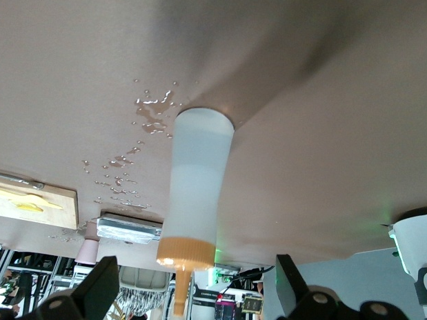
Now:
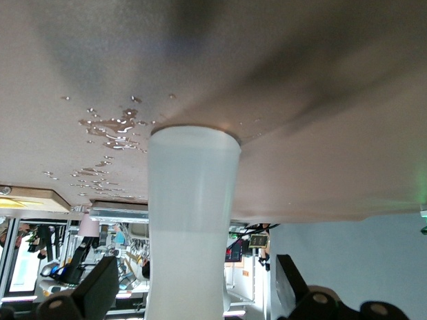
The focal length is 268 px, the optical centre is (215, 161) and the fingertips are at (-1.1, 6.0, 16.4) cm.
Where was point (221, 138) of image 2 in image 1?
[221, 119]
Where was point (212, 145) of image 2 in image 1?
[215, 124]
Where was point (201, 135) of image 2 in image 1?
[209, 116]
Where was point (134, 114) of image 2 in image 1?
[171, 96]
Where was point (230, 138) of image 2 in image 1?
[227, 120]
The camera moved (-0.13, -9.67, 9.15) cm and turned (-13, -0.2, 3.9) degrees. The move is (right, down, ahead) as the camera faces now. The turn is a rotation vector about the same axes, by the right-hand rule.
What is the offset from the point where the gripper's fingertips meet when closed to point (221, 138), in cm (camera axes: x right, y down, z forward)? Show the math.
In image 1: (221, 119)
Lens distortion: small
With the camera's turn undone = (221, 119) rotated by (13, 0.2, -3.9) degrees = (217, 53)
Shift in y = 53 - 138 = -85 px
Pixels from centre = 53 - 161 = -108 px
Depth = (focal length * move down - pixels from centre * move ahead) / shift = (268 * (-9.67) - (-108) * 9.15) / (-85) = (-2591.56 - (-988.2)) / (-85) = -1603.36 / (-85) = 18.9 cm
Right of the camera = (x - centre x) * depth / focal length = (221 - 215) * 18.9 / 268 = 0.4 cm
Down from the camera = (y - centre y) * depth / focal length = (138 - 161) * 18.9 / 268 = -1.6 cm
From the fingertips = (right, down, depth) - fingertips = (0.4, -1.6, 18.9) - (-1.1, 6.0, 16.4) = (1.5, -7.6, 2.5) cm
Between the fingers? no
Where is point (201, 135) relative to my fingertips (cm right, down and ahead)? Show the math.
In image 1: (209, 116)
Lens distortion: small
With the camera's turn undone = (209, 116) rotated by (13, 0.2, -3.9) degrees = (204, 50)
Shift in y = 50 - 135 = -85 px
Pixels from centre = 50 - 161 = -111 px
Depth = (focal length * move down - pixels from centre * move ahead) / shift = (268 * (-9.67) - (-111) * 9.15) / (-85) = (-2591.56 - (-1015.65)) / (-85) = -1575.91 / (-85) = 18.5 cm
Right of the camera = (x - centre x) * depth / focal length = (201 - 215) * 18.5 / 268 = -1.0 cm
Down from the camera = (y - centre y) * depth / focal length = (135 - 161) * 18.5 / 268 = -1.8 cm
From the fingertips = (right, down, depth) - fingertips = (-1.0, -1.8, 18.5) - (-1.1, 6.0, 16.4) = (0.1, -7.8, 2.1) cm
Between the fingers? no
